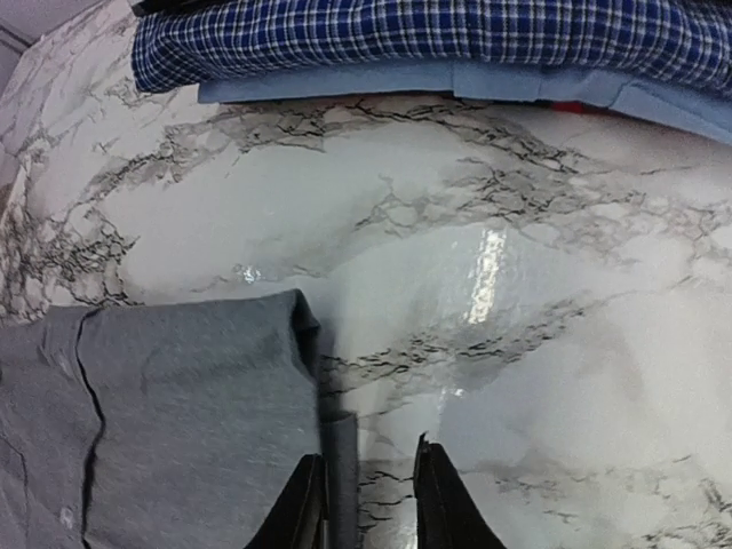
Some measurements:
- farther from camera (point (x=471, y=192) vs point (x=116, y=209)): Point (x=116, y=209).
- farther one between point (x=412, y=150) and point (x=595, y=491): Point (x=412, y=150).
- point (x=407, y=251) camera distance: 15 centimeters.
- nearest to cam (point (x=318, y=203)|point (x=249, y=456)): Point (x=249, y=456).
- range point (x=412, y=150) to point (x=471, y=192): 3 centimeters.
